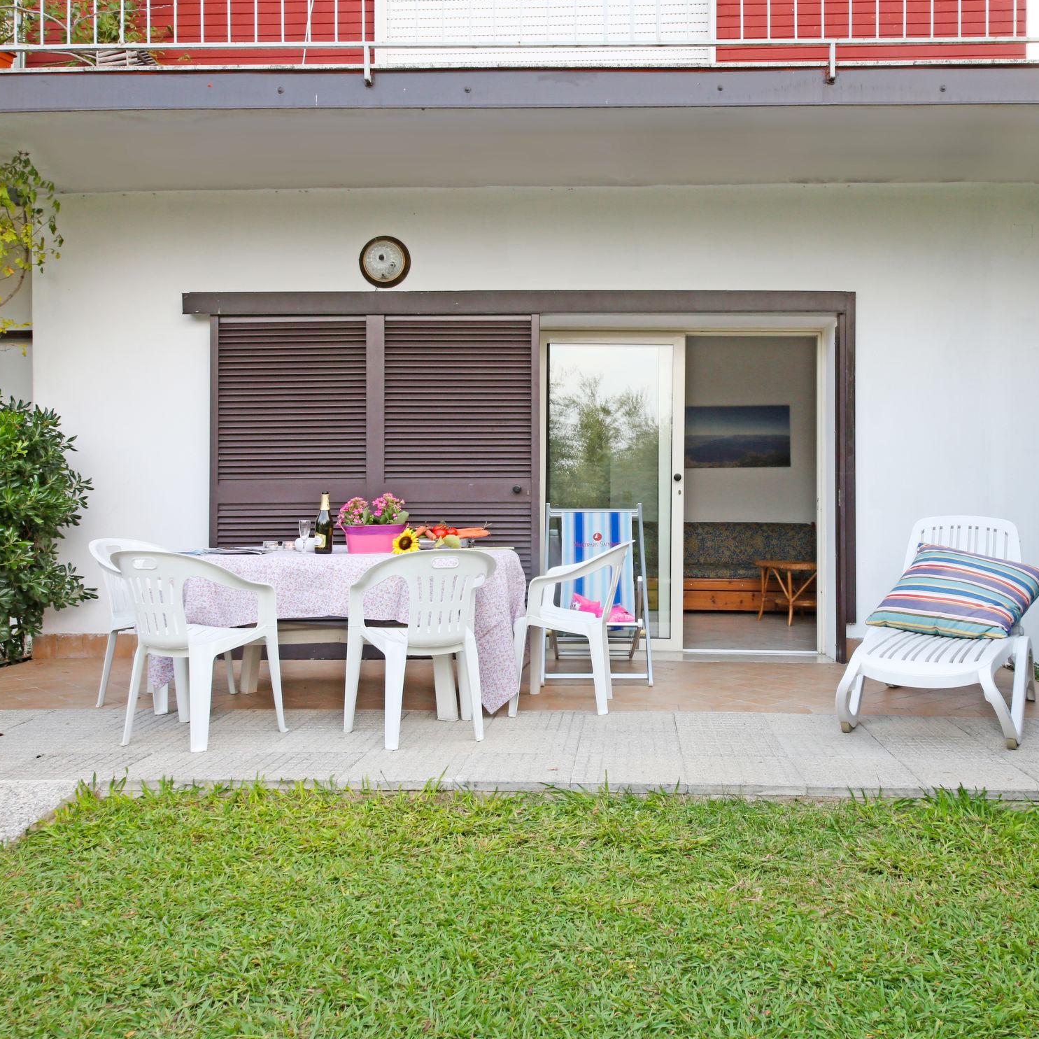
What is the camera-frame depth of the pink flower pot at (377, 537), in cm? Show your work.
Edges: (344, 530), (404, 529)
Physical size across the line of sight ≈ 28.4 cm
Size in pixels = √((404 - 344)² + (530 - 529)²) = 60 px
Focal length ≈ 990 px
Distance = focal length × physical size / size in pixels = 990 × 28.4 / 60 = 468.6 cm
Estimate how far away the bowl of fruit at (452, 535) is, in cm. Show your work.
Edges: (417, 533), (490, 533)
Physical size across the line of sight ≈ 33.9 cm
Size in pixels = 490 - 417 = 73 px
Distance = focal length × physical size / size in pixels = 990 × 33.9 / 73 = 459.7 cm
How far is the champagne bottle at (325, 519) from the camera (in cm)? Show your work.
Edges: (324, 492), (324, 554)
Physical size across the line of sight ≈ 29.0 cm
Size in pixels = 554 - 492 = 62 px
Distance = focal length × physical size / size in pixels = 990 × 29.0 / 62 = 463.1 cm
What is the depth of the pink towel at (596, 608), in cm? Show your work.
Edges: (570, 602), (635, 619)
Physical size across the line of sight ≈ 37.7 cm
Size in pixels = √((635 - 570)² + (619 - 602)²) = 67 px
Distance = focal length × physical size / size in pixels = 990 × 37.7 / 67 = 557.1 cm
